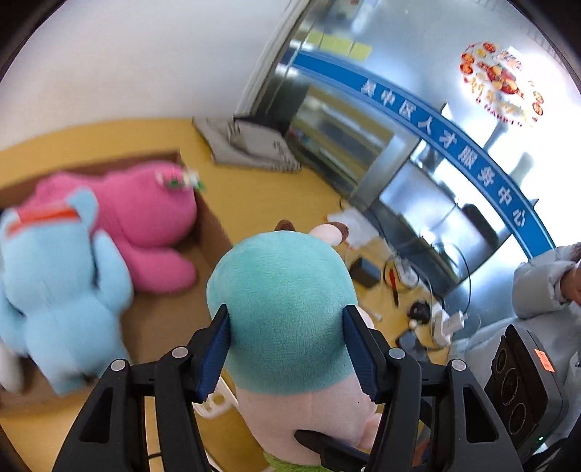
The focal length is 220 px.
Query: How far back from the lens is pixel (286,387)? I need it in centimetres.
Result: 9.7 cm
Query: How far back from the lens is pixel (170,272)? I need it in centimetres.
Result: 26.3 cm
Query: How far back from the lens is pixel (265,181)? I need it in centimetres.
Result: 60.3 cm
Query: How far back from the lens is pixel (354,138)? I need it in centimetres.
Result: 69.2 cm
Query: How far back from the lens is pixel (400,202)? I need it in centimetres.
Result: 65.2 cm
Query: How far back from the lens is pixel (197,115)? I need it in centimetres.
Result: 75.0 cm
